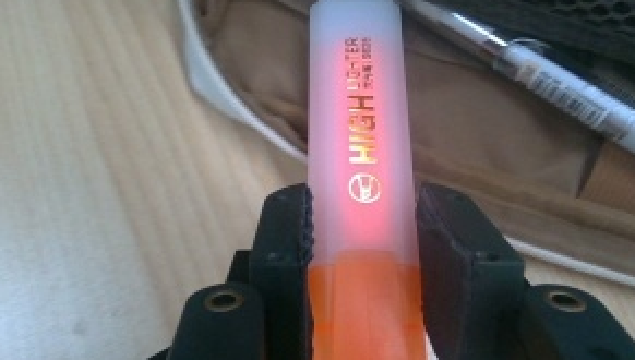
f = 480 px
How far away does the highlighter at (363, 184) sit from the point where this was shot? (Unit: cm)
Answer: Roughly 8.8 centimeters.
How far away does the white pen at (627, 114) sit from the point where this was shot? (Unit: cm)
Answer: Roughly 11.8 centimeters.
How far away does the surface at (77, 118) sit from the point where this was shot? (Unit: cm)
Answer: Roughly 14.4 centimeters.
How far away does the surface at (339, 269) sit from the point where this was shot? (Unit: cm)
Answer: Roughly 8.1 centimeters.
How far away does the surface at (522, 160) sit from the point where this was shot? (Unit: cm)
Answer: Roughly 13.2 centimeters.
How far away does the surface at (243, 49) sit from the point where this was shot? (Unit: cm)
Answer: Roughly 14.5 centimeters.
